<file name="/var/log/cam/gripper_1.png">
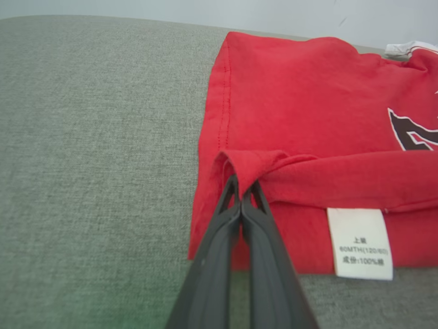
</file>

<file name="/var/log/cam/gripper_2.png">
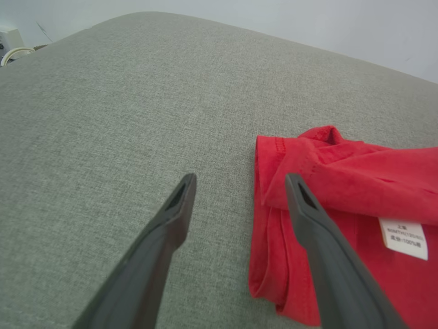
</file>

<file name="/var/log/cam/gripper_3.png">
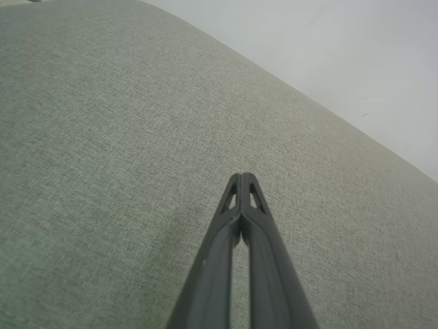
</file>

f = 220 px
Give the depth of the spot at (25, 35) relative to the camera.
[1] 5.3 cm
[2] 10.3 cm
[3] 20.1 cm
[3]

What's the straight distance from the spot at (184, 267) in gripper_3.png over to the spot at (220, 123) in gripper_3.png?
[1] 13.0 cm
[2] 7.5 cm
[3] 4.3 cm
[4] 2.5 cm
[1]

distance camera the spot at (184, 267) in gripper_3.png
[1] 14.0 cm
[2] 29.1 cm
[1]

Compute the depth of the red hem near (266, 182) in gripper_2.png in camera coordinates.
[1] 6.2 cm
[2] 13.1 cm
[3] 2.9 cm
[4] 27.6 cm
[2]

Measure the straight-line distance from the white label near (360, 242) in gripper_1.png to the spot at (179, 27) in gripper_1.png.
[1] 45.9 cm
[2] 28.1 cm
[2]

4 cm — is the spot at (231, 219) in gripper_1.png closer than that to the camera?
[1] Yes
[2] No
[2]

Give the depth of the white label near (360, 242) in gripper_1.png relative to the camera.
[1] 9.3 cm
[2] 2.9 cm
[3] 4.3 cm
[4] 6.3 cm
[1]

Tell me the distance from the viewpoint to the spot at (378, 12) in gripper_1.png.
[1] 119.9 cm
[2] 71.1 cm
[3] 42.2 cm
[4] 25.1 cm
[3]

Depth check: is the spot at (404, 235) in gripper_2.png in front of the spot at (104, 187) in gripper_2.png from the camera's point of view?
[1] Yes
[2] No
[1]

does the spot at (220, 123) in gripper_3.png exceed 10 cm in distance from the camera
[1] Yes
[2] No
[1]

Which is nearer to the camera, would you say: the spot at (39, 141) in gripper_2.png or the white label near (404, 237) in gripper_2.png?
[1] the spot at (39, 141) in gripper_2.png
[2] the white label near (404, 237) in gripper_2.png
[2]

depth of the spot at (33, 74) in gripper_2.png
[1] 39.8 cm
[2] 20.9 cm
[2]

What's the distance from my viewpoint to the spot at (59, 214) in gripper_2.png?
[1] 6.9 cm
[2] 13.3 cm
[2]

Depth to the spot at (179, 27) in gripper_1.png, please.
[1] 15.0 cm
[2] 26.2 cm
[2]

